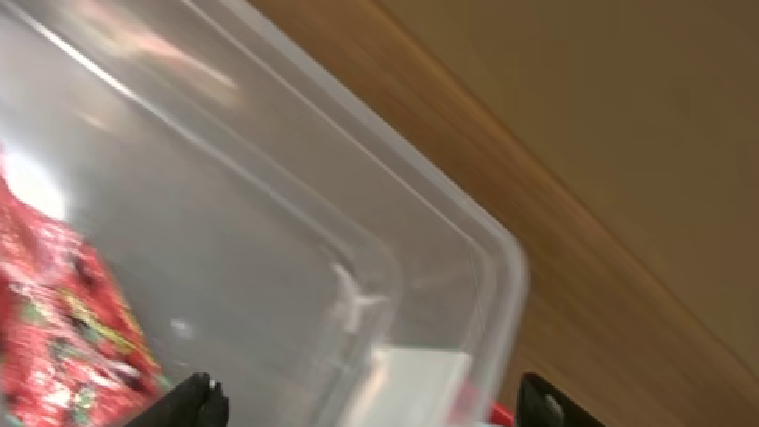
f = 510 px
How far should the end effector advance along its axis to be level with the wrapper?
approximately 10.2 centimeters
Where does the wrapper sit laterally compared with the fingertips?
left by 14.1 centimeters
